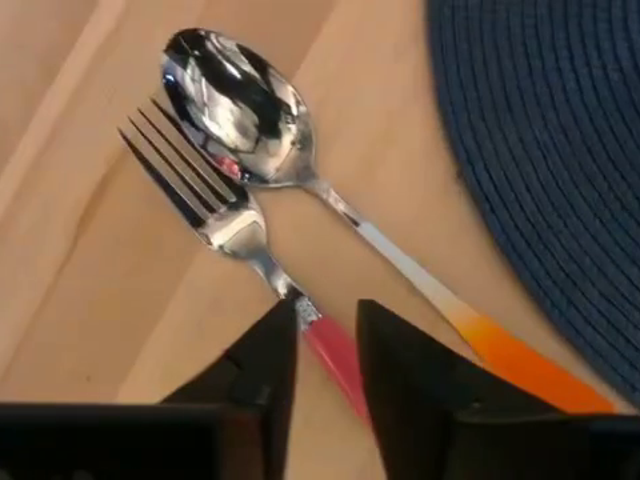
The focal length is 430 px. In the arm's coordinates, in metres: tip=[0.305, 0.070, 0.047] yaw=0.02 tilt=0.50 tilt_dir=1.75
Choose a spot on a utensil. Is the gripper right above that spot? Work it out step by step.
Utensil: pixel (240, 111)
Going straight down, the gripper lands at: (313, 315)
Gap right in the image ~ -0.026 m
Gap up in the image ~ 0.079 m
Image right, in the arm's axes = (cos(yaw), sin(yaw)) = (cos(0.02), sin(0.02)) = (1.000, 0.020)
Image up, in the arm's axes = (-sin(yaw), cos(yaw)) = (-0.020, 1.000)
Move = gap right * image right + gap up * image up = -0.026 * (1.000, 0.020) + 0.079 * (-0.020, 1.000) = (-0.028, 0.078) m
Target = tip + move = (0.305, 0.070) + (-0.028, 0.078) = (0.277, 0.148) m
Distance to move = sqrt((-0.028)**2 + 0.078**2) = 0.083 m
Lined up (within 0.02 m)? 0.083 >= 0.02, so no
